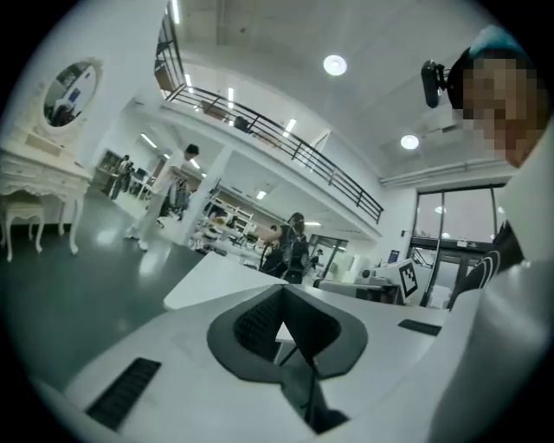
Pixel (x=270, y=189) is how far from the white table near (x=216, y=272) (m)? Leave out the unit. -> 4.00
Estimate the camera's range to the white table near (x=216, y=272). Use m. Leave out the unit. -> 0.66
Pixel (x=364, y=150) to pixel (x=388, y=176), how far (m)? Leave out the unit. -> 1.54
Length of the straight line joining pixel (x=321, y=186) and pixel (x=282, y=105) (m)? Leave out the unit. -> 3.75
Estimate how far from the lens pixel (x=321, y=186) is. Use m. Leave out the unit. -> 3.18
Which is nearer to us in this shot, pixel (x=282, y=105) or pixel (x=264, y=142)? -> pixel (x=264, y=142)
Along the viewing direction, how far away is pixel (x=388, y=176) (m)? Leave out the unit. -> 4.28
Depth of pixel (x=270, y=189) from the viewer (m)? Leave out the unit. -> 4.42
